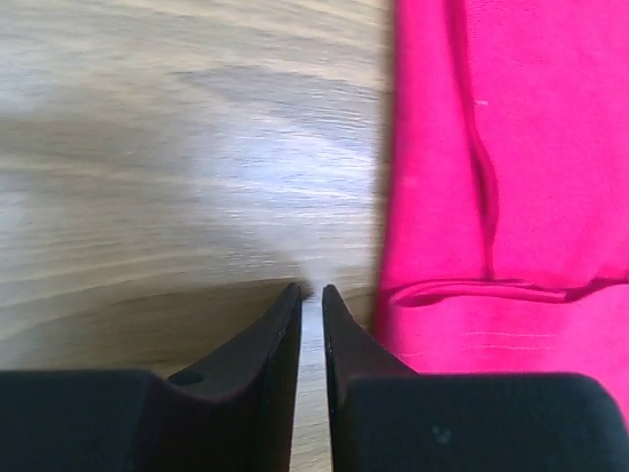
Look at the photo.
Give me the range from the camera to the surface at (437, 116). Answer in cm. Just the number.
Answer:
17.0
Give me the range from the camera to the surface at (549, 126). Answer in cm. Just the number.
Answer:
19.8
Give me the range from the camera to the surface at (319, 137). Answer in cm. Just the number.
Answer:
15.5
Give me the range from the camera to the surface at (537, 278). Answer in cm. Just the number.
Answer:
20.7
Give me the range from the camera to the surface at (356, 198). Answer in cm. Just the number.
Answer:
16.5
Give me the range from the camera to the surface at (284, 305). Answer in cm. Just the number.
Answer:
12.4
